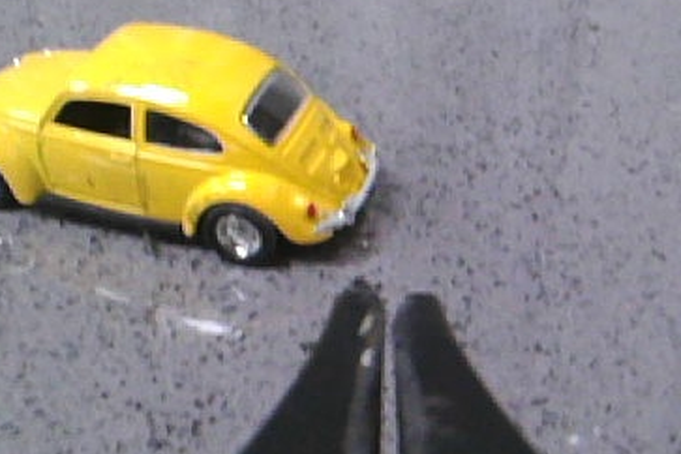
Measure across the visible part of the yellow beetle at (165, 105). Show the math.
Actual size ≈ 4.8 cm
Edges: (142, 214), (183, 27)
Size in pixels = √((183 − 142)² + (214 − 27)²) = 191 px
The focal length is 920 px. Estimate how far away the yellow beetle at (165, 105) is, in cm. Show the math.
Distance from the camera = focal length × actual size ÷ size in pixels = 920 × 4.8 ÷ 191 = 23.1 cm
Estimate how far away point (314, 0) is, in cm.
34.4
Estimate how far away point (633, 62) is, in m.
0.311
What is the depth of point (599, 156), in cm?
26.3
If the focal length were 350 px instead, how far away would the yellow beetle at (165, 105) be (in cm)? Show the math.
Distance from the camera = focal length × actual size ÷ size in pixels = 350 × 4.8 ÷ 191 = 8.8 cm
